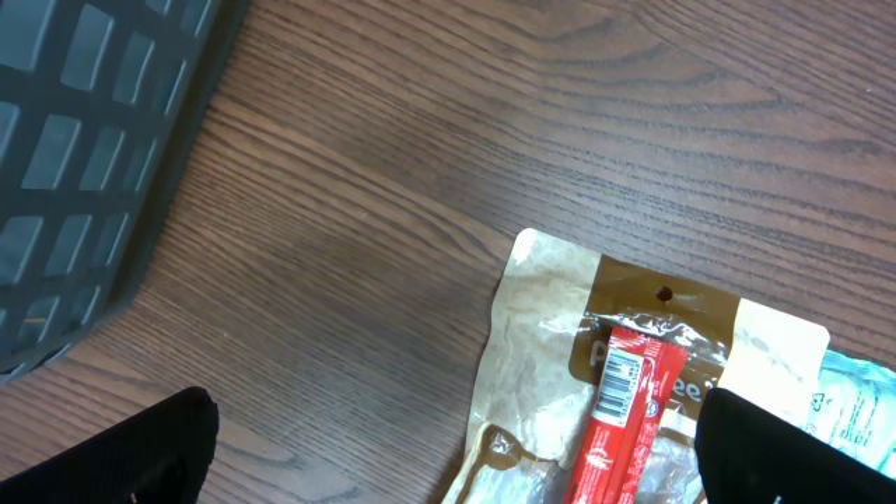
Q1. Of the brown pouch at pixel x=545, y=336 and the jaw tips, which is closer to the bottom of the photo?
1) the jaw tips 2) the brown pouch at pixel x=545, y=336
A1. 1

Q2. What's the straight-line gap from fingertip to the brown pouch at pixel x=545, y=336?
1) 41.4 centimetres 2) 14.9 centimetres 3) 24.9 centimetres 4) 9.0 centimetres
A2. 2

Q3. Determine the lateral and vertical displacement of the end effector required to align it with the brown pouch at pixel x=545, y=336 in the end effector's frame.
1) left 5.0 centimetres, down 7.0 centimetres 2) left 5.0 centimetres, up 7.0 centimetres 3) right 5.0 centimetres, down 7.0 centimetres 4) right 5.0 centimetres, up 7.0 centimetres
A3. 3

